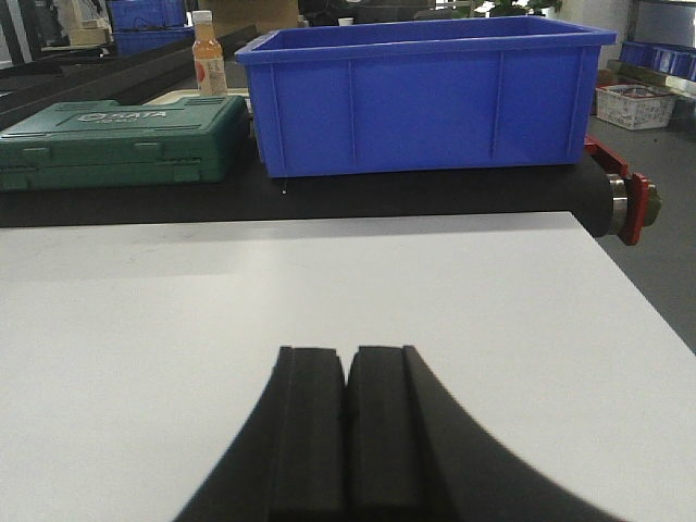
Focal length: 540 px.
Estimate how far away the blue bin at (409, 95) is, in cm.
69.9
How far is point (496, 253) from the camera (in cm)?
61.1
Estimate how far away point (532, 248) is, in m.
0.619
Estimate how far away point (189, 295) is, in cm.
56.9
